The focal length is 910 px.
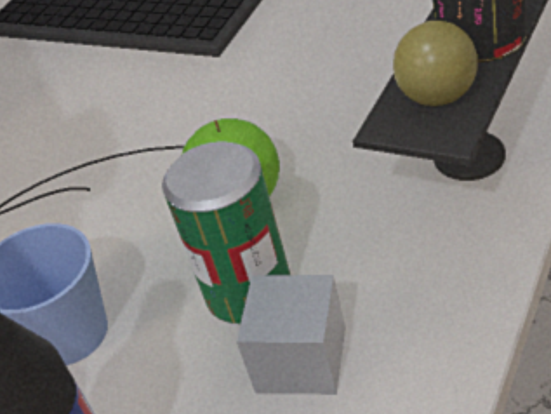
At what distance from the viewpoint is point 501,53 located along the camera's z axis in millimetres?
645

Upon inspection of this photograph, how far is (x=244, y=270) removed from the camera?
0.617 meters

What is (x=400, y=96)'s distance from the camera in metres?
0.644

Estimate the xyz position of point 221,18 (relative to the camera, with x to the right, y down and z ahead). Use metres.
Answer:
(-0.055, -0.194, 0.944)

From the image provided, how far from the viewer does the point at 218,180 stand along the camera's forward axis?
59.0 cm

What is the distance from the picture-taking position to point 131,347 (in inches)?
26.17

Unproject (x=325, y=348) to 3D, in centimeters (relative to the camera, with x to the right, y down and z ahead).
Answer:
(3.2, 8.8, 56.9)

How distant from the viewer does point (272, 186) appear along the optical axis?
28.33 inches

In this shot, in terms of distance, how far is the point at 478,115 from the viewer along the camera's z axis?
24.10 inches

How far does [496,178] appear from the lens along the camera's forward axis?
2.350ft

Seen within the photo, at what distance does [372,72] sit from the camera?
85.1cm
